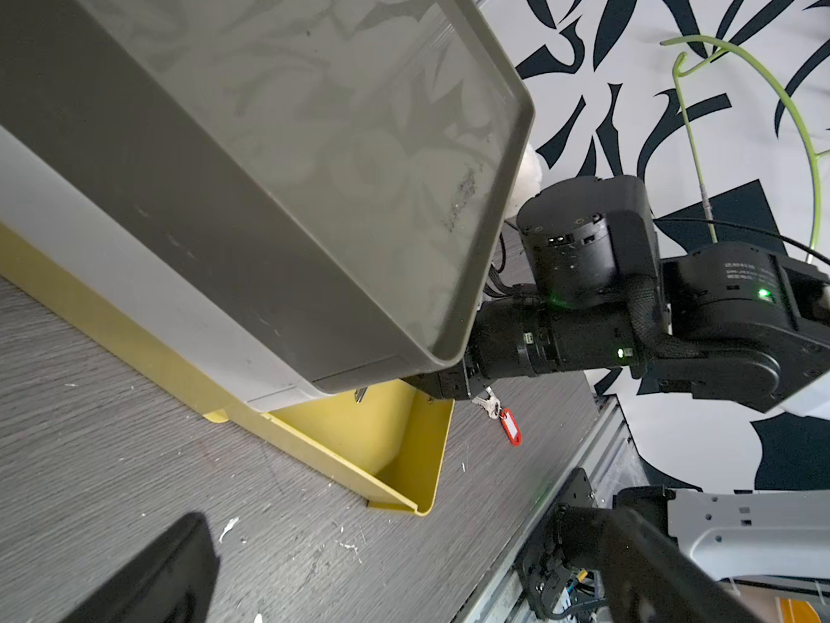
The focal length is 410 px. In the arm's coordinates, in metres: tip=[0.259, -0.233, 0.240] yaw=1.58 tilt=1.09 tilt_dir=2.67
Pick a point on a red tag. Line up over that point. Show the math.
Red tag: at (505, 413)
Where the gripper would land: (151, 518)
Error right in the image: about 0.374 m
Error up in the image: about 0.107 m
Image right, in the arm's axes = (cos(yaw), sin(yaw)) = (cos(1.58), sin(1.58)) = (-0.009, 1.000)
Image up, in the arm's axes = (-sin(yaw), cos(yaw)) = (-1.000, -0.009)
Move = error right * image right + error up * image up = 0.374 * (-0.009, 1.000) + 0.107 * (-1.000, -0.009) = (-0.110, 0.373) m
New position = tip + move = (0.259, -0.233) + (-0.110, 0.373) = (0.149, 0.140) m
Length of the move = sqrt((-0.110)^2 + 0.373^2) = 0.389 m
Lined up before moving (within 0.02 m)? 0.389 >= 0.02, so no
